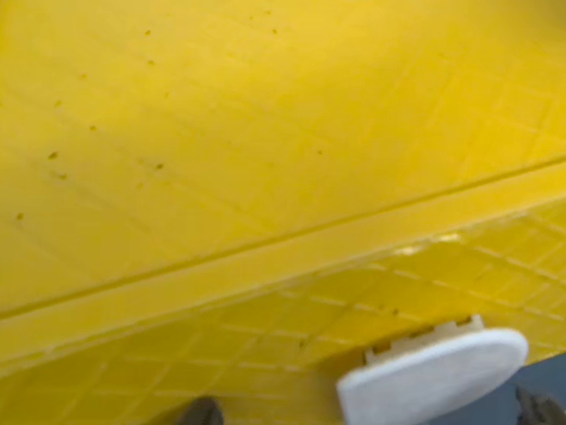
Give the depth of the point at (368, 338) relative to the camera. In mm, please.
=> 94 millimetres
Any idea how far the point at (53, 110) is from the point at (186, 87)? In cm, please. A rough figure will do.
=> 3 centimetres
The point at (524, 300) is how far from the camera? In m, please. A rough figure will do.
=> 0.10 metres
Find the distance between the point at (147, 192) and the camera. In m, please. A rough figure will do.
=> 0.10 metres
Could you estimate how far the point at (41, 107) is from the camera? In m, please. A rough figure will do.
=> 0.11 metres
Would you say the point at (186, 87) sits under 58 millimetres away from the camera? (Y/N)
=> N
